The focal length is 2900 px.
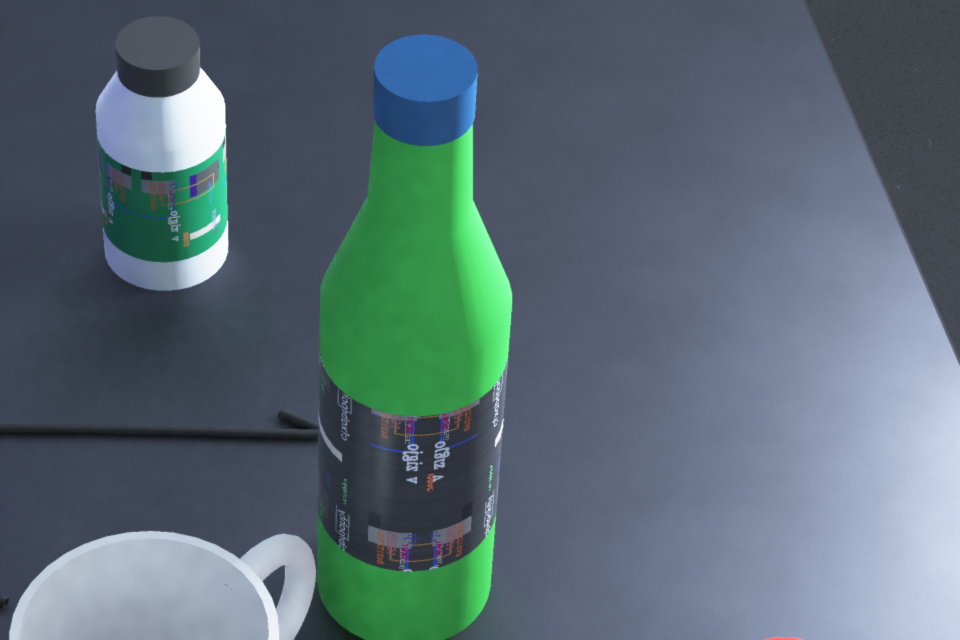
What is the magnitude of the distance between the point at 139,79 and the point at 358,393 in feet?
0.630

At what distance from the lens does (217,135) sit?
1.060 meters

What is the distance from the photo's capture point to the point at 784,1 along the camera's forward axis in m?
1.237

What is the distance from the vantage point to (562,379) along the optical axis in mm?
1074

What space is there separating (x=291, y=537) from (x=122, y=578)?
5.5cm

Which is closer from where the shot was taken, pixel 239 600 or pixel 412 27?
pixel 239 600

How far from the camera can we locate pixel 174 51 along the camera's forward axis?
1.038 meters

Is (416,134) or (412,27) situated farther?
(412,27)

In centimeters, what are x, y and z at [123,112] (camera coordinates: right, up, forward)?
(-12.9, 7.5, 104.6)

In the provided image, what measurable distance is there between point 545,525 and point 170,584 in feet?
0.530

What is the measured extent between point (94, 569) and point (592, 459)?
21.6 cm

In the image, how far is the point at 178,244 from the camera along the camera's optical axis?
42.57 inches

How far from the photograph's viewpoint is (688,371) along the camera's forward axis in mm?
1080

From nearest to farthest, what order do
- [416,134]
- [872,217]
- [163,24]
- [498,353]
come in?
[416,134] → [498,353] → [163,24] → [872,217]

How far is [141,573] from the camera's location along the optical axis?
0.913 metres

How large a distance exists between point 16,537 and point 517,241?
0.236 meters

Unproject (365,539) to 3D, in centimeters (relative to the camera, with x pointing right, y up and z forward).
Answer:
(-3.7, -7.2, 94.7)

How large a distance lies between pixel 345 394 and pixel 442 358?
39mm

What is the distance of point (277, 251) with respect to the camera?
3.658 ft

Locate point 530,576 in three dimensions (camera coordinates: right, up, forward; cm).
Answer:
(1.8, -8.9, 100.7)

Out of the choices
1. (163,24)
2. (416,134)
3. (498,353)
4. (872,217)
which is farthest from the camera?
(872,217)

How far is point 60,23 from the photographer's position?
1.205 meters

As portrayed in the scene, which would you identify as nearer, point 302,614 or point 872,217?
point 302,614
